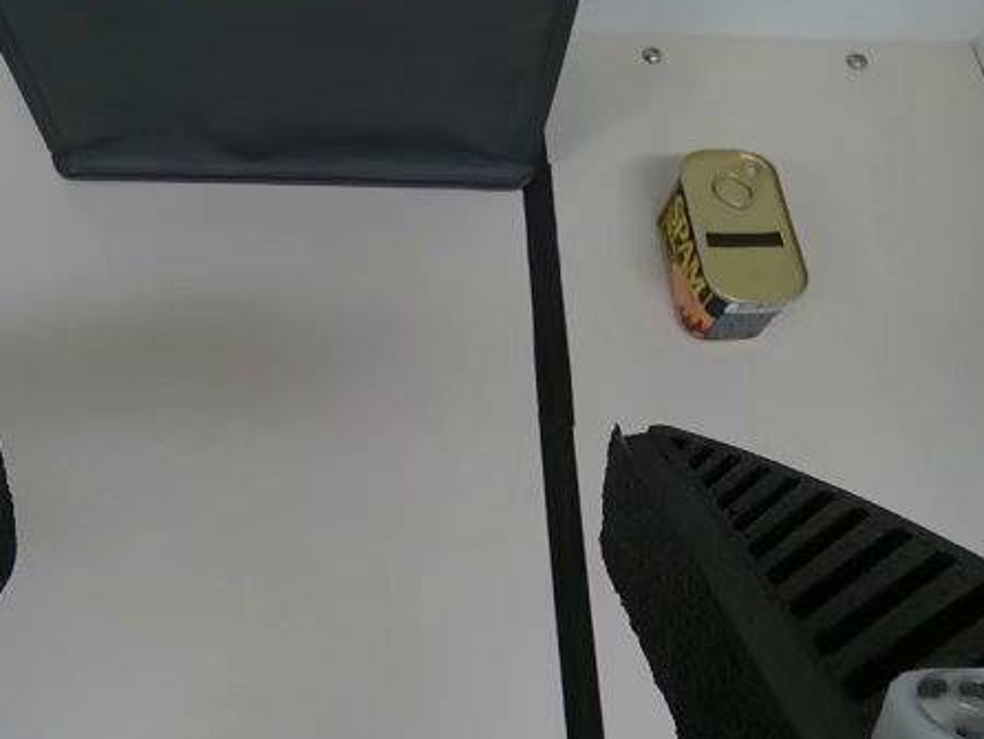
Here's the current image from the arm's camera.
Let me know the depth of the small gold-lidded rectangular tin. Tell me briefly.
466 millimetres.
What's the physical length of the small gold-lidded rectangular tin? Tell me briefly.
around 107 millimetres
